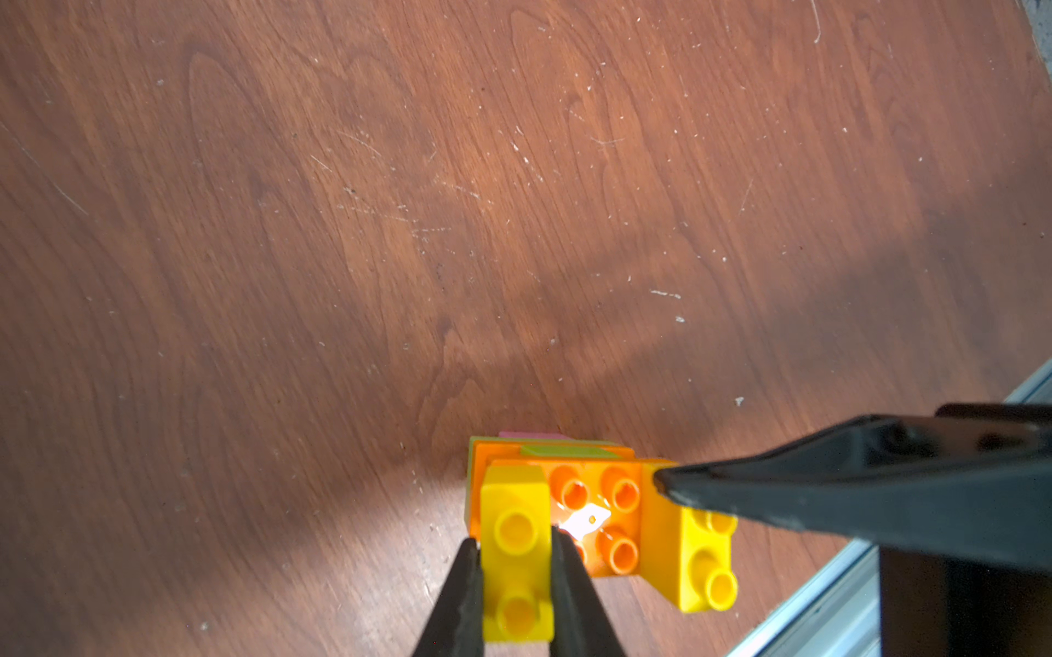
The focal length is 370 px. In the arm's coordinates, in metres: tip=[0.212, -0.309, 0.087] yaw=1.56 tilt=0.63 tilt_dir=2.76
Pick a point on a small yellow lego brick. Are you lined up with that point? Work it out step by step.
Small yellow lego brick: pixel (513, 494)
Where the gripper would land, going straight down: (518, 547)
Error right in the picture ≈ -0.006 m
Error up in the picture ≈ 0.018 m
Picture right, in the arm's axes = (cos(yaw), sin(yaw)) = (cos(1.56), sin(1.56)) = (0.011, 1.000)
Picture up, in the arm's axes = (-sin(yaw), cos(yaw)) = (-1.000, 0.011)
Move = error right × picture right + error up × picture up = -0.006 × (0.011, 1.000) + 0.018 × (-1.000, 0.011) = (-0.018, -0.006) m
Goal = tip + move = (0.212, -0.309) + (-0.018, -0.006) = (0.194, -0.315) m
Distance to move = √((-0.018)² + (-0.006)²) = 0.019 m
Lined up (within 0.02 m)? 0.019 < 0.02, so yes
